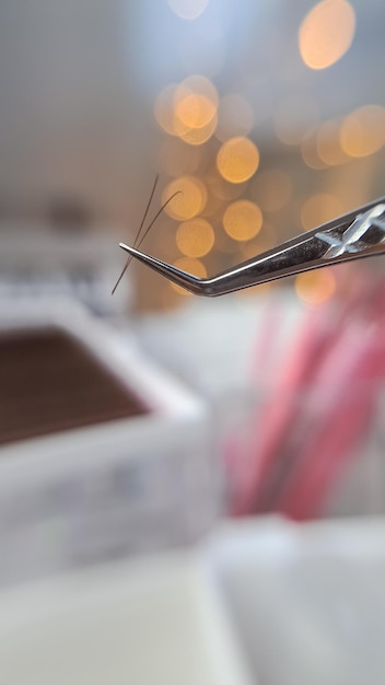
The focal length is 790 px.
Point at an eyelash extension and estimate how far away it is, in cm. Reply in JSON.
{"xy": [138, 233], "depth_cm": 7.2}
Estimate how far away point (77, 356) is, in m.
0.100
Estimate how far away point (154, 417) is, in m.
0.101
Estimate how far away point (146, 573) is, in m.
0.101
